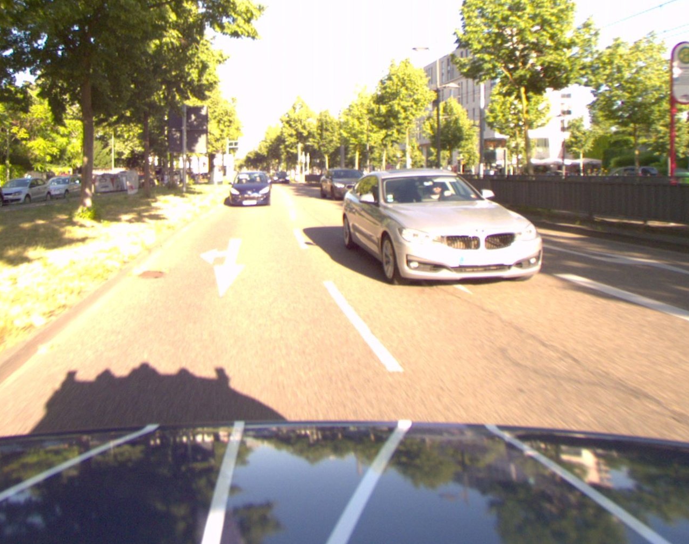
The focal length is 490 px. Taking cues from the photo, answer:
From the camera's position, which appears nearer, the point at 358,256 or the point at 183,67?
the point at 358,256

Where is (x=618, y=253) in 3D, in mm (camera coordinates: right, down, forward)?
(4624, -456, 9978)

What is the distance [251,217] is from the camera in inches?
652

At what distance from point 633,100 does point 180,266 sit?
2510 cm

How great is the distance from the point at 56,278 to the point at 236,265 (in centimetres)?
310

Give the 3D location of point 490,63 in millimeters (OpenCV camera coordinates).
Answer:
(4180, -6226, 14895)

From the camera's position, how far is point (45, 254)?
325 inches

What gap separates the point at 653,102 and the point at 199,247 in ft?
78.0

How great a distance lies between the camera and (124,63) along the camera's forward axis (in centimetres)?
1051

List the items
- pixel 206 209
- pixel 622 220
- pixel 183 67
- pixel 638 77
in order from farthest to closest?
1. pixel 638 77
2. pixel 206 209
3. pixel 183 67
4. pixel 622 220

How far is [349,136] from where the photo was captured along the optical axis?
31931 millimetres

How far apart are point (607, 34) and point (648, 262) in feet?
23.7

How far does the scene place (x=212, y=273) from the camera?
7925 millimetres

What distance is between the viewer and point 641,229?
11.0m

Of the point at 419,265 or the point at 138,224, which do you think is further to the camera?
the point at 138,224

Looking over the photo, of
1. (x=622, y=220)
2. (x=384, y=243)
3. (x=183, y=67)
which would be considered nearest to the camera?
(x=384, y=243)

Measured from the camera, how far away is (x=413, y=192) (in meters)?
9.50

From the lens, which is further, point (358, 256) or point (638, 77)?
point (638, 77)

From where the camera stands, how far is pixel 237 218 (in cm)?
1622

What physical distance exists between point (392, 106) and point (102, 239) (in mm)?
16398

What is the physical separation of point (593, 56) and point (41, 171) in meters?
51.4

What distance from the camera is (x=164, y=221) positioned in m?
13.5

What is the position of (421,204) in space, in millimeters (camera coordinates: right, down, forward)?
(1197, -1196, 8799)
